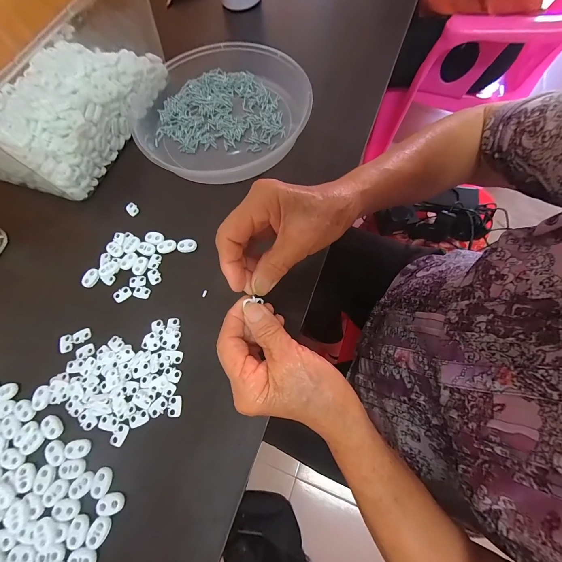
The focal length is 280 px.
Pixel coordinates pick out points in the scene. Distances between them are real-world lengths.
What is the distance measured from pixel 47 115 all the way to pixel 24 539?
0.425 m

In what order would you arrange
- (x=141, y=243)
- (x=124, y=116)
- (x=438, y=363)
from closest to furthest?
(x=438, y=363) → (x=141, y=243) → (x=124, y=116)

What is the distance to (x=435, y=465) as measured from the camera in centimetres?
27.8

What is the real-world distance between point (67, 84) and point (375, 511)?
1.815 feet

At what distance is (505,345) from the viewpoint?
0.216m

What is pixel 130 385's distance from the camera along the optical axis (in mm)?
271

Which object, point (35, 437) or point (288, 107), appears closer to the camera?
point (35, 437)

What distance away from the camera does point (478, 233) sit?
1.989 feet

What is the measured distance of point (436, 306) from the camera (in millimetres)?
297

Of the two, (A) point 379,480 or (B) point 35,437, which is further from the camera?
(B) point 35,437

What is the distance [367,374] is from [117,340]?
11.73 inches

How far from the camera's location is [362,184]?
221mm

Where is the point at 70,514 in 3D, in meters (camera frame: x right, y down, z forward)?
(-0.178, 0.197, 0.233)

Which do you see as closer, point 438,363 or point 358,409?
point 358,409

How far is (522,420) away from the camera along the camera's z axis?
192 mm

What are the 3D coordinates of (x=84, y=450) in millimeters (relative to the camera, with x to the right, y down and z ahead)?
(-181, 155, 252)

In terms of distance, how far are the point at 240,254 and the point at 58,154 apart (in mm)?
293

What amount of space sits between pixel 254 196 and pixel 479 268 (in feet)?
0.689

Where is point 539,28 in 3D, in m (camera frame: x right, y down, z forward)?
(0.567, -0.554, 0.603)

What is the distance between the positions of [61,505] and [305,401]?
239 mm

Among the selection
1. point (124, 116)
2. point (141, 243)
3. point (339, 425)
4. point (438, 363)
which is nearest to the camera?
point (339, 425)

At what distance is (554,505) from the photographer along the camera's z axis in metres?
0.166

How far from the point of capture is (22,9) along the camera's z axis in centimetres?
46.4
